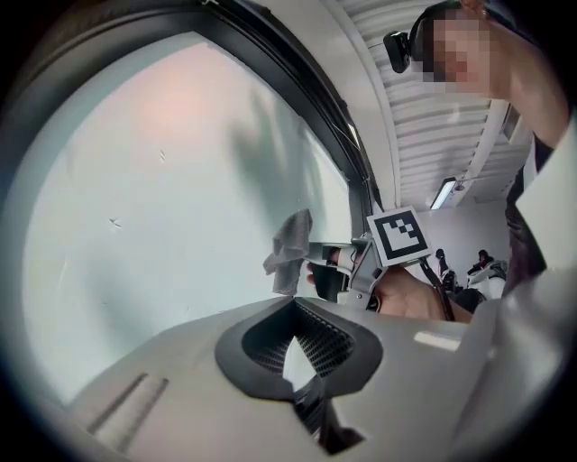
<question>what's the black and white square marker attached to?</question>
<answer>the metal device by the person's hand</answer>
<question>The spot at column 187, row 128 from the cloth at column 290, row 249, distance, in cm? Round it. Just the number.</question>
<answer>21</answer>
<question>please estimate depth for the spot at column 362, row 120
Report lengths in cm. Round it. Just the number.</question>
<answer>103</answer>
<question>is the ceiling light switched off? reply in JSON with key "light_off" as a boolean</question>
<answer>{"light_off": false}</answer>
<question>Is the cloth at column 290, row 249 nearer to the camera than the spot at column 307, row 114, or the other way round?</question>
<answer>cloth at column 290, row 249</answer>
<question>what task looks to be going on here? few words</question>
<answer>wiping a window with a cloth</answer>
